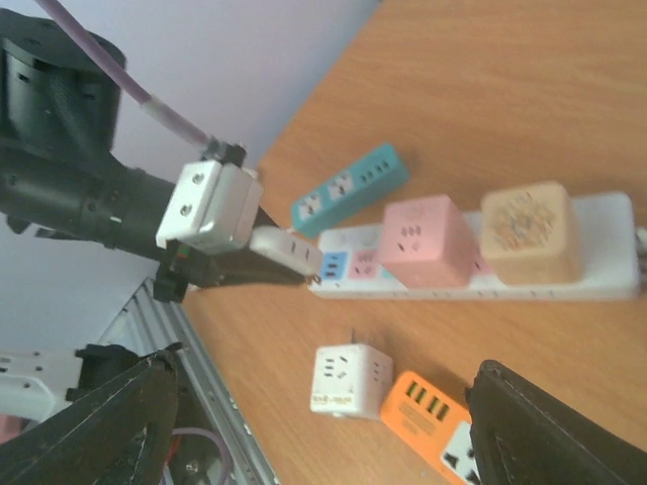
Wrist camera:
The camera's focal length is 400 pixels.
If y counts upward from the bottom of the image, does max(y of the beige cube at (531, 247), y of the white plug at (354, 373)) equal the y of the beige cube at (531, 247)?
Answer: yes
A speaker who always confuses left and right asks for 'the right one' of the beige cube at (531, 247) and the white plug in this picture. Which do they actually want, the white plug or the beige cube at (531, 247)?
Answer: the white plug
Viewing this image upside down (turned, not mirrored), which side of the beige cube at (531, 247) is the adapter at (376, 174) on, right or left?
Answer: right
